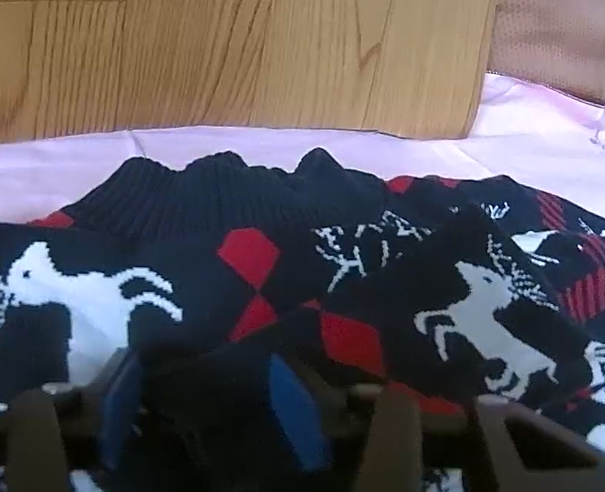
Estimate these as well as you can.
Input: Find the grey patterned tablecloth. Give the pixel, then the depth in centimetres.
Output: no grey patterned tablecloth in view
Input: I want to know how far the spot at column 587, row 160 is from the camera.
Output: about 46.5 centimeters
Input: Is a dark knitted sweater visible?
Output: yes
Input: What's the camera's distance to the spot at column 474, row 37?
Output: about 39.1 centimeters
